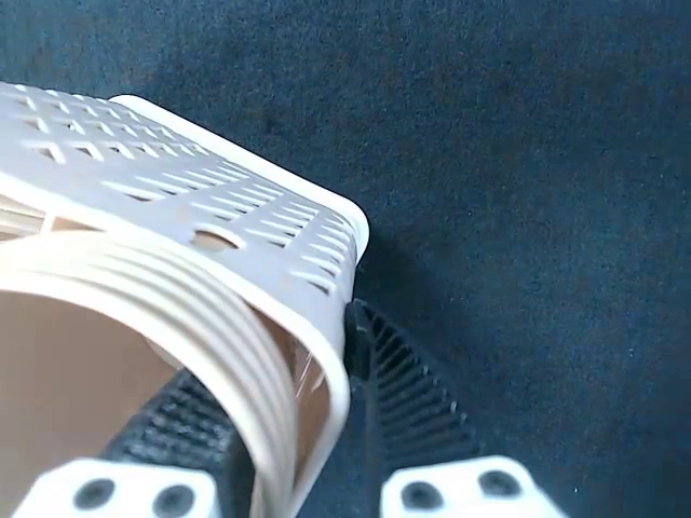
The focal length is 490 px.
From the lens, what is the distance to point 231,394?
0.09 m

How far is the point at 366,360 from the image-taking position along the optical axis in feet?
0.36

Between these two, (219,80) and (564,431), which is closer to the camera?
(219,80)

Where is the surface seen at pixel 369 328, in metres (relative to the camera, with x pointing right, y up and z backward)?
(0.007, -0.019, -0.118)

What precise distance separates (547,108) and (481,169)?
3.3 centimetres

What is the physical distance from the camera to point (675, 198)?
0.19 m

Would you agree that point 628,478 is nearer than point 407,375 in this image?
No

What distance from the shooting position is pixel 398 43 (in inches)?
7.28

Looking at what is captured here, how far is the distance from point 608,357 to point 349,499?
14.7 centimetres

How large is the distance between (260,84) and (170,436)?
148 millimetres

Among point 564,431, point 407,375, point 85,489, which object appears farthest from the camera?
point 564,431

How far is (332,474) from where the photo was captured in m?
0.25

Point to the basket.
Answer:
(217, 205)

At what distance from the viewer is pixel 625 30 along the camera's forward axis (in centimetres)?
17.5

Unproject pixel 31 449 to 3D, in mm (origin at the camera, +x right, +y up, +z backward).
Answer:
(-82, -53, -130)

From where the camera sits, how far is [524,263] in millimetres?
209

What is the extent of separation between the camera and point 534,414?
0.23m

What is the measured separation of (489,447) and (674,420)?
0.650 ft
